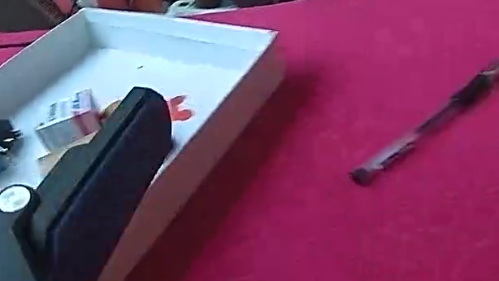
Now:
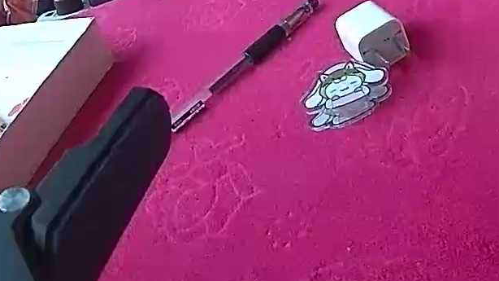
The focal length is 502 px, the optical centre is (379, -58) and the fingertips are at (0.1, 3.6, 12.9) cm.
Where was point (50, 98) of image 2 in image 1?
[227, 113]
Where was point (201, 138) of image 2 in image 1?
[413, 179]
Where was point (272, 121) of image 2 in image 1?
[491, 172]
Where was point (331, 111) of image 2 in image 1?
out of view
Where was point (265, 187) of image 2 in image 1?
[495, 236]
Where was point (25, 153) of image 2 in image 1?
[195, 168]
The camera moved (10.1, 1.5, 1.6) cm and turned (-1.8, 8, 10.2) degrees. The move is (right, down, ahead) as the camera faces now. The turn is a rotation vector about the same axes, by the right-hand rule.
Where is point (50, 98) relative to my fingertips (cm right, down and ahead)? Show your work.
Same point in image 1: (227, 113)
Lens distortion: too large to triangulate
Depth by eye: about 26.6 cm
Right of the camera: about -21.6 cm
Down from the camera: about 10.2 cm
From the fingertips = (right, down, depth) - fingertips = (-21.6, 10.2, 26.6) - (0.1, 3.6, 12.9) = (-21.7, 6.6, 13.7) cm
Between the fingers? no
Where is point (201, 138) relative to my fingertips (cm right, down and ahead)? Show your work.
Same point in image 1: (413, 179)
Lens distortion: too large to triangulate
Depth by eye: about 24.4 cm
Right of the camera: about -9.6 cm
Down from the camera: about 10.5 cm
From the fingertips = (right, down, depth) - fingertips = (-9.6, 10.5, 24.4) - (0.1, 3.6, 12.9) = (-9.7, 6.9, 11.5) cm
Between the fingers? no
